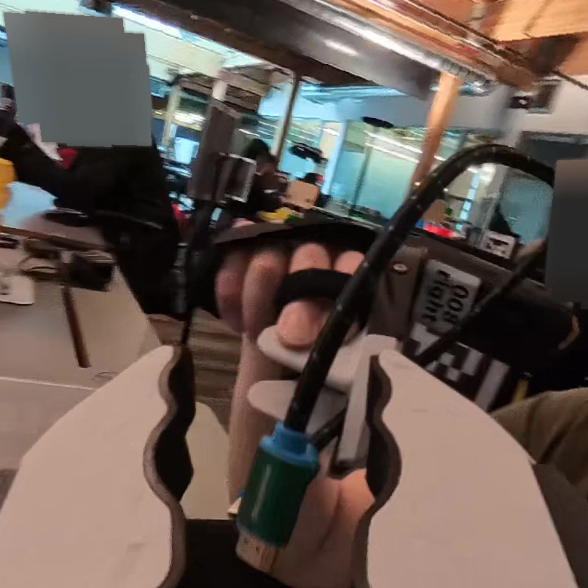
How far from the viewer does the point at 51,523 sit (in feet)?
0.253

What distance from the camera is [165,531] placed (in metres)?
0.076

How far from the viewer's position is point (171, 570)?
69mm

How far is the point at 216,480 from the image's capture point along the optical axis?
0.650 m

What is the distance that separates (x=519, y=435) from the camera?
455 millimetres

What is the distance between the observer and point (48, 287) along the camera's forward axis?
1.395m

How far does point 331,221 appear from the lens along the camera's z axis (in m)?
0.298

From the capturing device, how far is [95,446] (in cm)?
9.3
